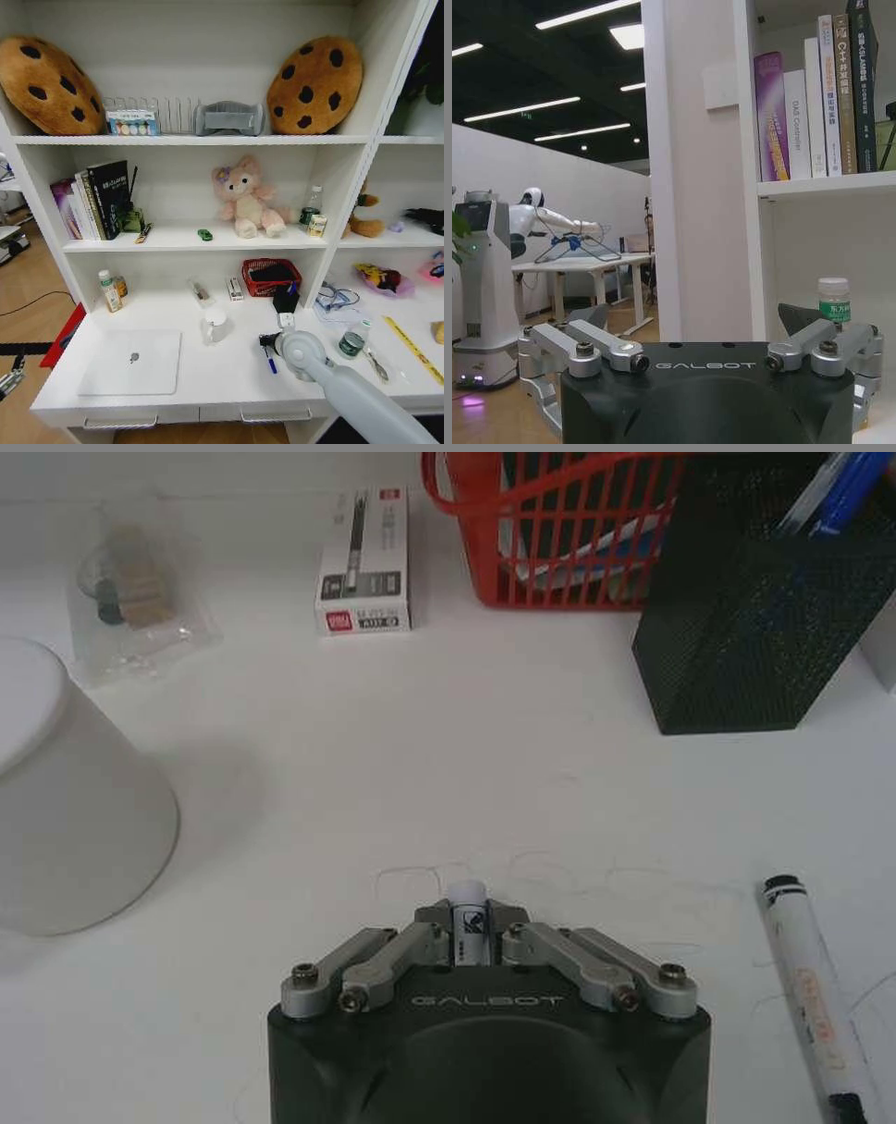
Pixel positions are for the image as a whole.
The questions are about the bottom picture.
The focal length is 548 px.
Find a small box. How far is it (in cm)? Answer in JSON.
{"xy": [364, 565], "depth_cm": 35.2}
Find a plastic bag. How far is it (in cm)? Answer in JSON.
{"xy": [133, 592], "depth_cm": 36.3}
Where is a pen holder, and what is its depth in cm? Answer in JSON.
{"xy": [756, 607], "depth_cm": 22.3}
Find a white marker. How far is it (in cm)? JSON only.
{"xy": [808, 996], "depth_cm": 20.2}
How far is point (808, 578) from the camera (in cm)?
21.3
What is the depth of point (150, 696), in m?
0.32
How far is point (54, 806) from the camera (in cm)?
19.5
